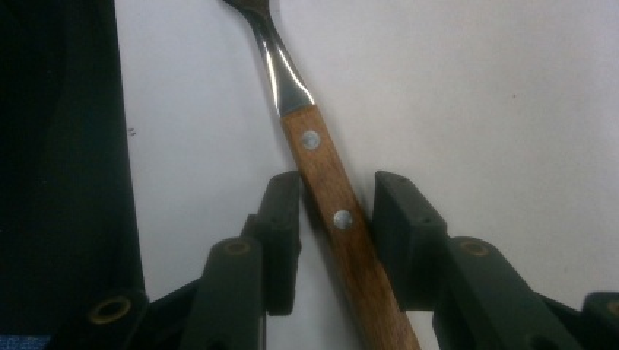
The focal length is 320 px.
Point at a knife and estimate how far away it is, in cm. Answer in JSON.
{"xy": [383, 324], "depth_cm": 8.5}
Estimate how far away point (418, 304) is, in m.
0.071
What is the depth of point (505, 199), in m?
0.112
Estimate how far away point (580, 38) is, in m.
0.115
